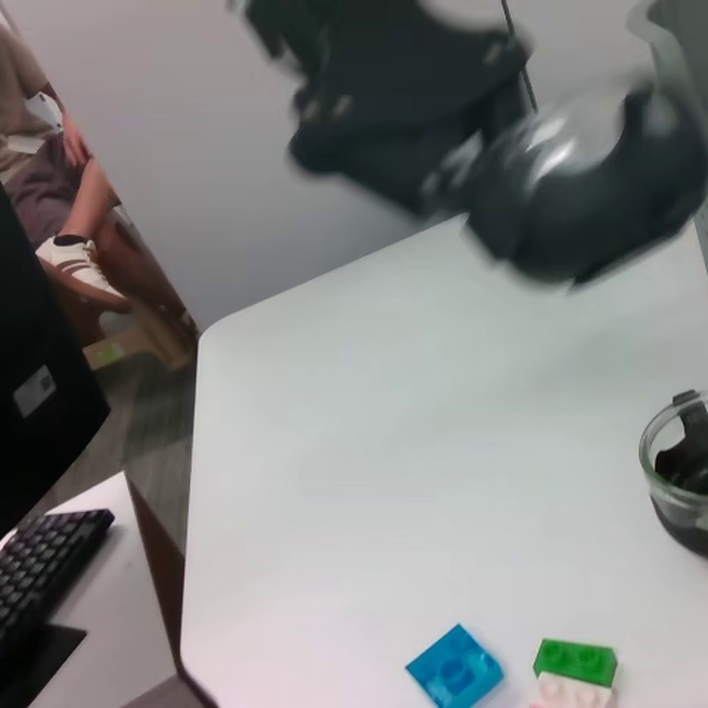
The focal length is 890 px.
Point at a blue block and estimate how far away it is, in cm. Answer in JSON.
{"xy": [456, 671], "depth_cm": 38.1}
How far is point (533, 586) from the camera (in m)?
0.41
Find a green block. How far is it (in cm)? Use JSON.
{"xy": [580, 663], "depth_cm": 36.4}
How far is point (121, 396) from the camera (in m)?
2.39
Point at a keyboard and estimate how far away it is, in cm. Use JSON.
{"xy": [30, 574], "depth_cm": 88.0}
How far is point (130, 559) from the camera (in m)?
0.90
